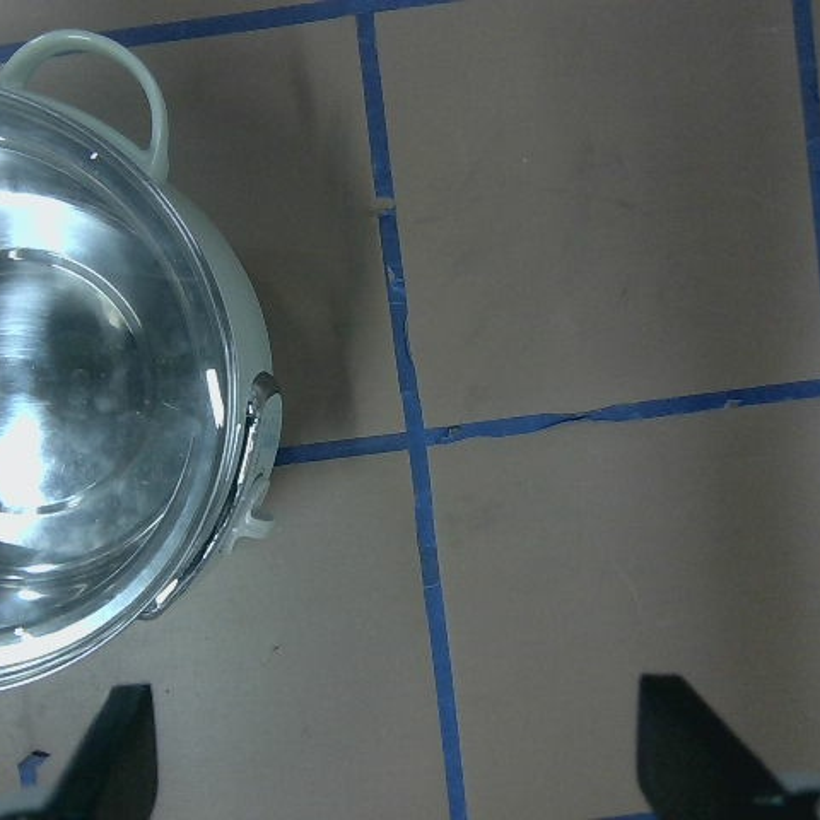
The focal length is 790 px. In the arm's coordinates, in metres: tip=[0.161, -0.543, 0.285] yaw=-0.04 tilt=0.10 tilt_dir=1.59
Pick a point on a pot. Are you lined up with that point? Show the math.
Pot: pixel (33, 405)
Going straight down, the gripper lands at: (358, 509)
Error right in the picture ≈ -0.141 m
Error up in the picture ≈ 0.061 m
Picture right, in the arm's axes = (cos(yaw), sin(yaw)) = (cos(-0.04), sin(-0.04)) = (0.999, -0.040)
Picture up, in the arm's axes = (-sin(yaw), cos(yaw)) = (0.040, 0.999)
Move = error right × picture right + error up × picture up = -0.141 × (0.999, -0.040) + 0.061 × (0.040, 0.999) = (-0.138, 0.067) m
New position = tip + move = (0.161, -0.543) + (-0.138, 0.067) = (0.023, -0.476) m
Distance to move = √((-0.138)² + 0.067²) = 0.153 m
Lined up (within 0.02 m)? 0.153 ≥ 0.02, so no
